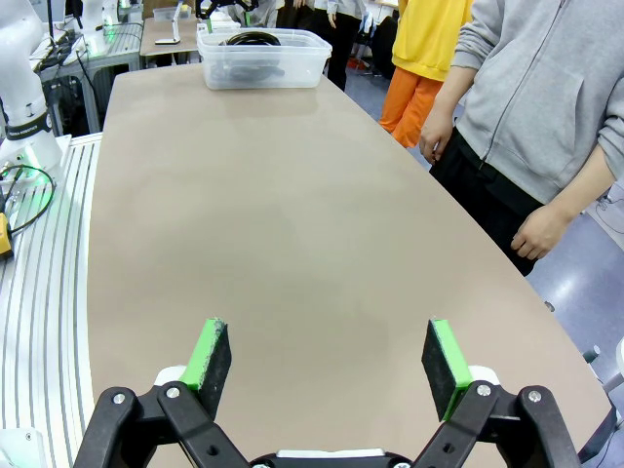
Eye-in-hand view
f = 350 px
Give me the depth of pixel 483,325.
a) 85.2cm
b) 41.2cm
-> b)
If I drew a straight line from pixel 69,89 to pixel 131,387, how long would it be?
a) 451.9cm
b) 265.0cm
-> b)
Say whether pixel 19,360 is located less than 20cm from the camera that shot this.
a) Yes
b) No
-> b)
